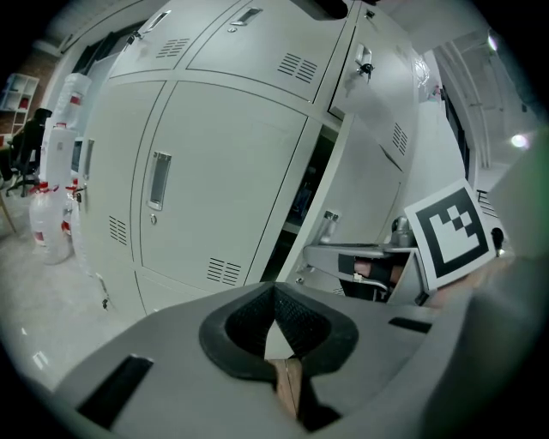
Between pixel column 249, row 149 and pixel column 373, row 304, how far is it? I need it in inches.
9.6in
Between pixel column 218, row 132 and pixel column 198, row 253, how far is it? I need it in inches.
9.2in
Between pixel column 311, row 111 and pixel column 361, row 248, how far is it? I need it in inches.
9.3in
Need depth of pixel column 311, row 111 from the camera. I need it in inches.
7.5in
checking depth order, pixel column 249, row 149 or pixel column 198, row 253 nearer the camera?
pixel column 249, row 149
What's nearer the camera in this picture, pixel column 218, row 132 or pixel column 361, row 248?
pixel column 361, row 248
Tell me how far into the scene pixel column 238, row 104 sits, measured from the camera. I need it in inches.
6.8in
